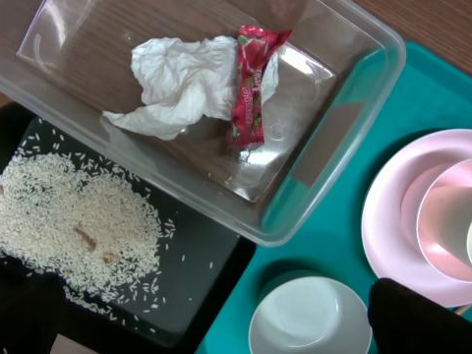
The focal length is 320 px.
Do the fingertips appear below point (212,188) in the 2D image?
Yes.
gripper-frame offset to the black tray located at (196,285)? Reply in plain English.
The TCP reaches the black tray located at (196,285) after a tool-frame translation of 2.4 centimeters left, 18.7 centimeters down and 19.1 centimeters forward.
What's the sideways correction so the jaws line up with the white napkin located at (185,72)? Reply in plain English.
The lateral offset of the white napkin located at (185,72) from the gripper fingertips is 3.0 centimeters left.
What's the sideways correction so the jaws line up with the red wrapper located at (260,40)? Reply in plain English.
The lateral offset of the red wrapper located at (260,40) from the gripper fingertips is 3.8 centimeters right.
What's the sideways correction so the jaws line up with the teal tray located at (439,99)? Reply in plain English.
The lateral offset of the teal tray located at (439,99) from the gripper fingertips is 22.8 centimeters right.
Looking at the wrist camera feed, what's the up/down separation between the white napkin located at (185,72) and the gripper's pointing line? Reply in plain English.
In the tool frame, the up-or-down offset from the tool line to the white napkin located at (185,72) is 3.2 centimeters up.
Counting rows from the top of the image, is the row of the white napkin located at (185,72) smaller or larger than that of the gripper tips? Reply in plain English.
The row number is smaller for the white napkin located at (185,72).
